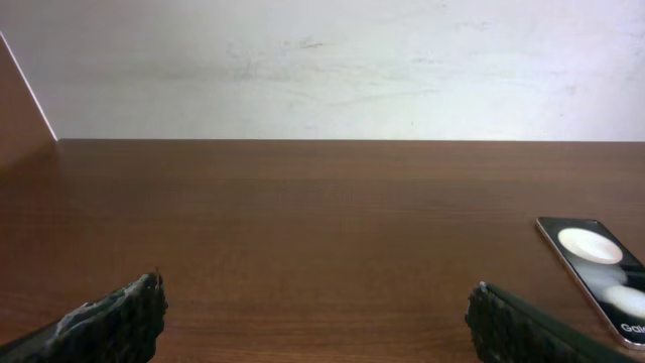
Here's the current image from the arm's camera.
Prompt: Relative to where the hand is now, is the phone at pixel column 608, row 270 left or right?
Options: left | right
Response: right

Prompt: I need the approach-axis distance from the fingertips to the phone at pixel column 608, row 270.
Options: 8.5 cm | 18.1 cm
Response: 18.1 cm

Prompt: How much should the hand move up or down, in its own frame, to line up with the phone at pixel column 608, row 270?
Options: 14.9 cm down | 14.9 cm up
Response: 14.9 cm down

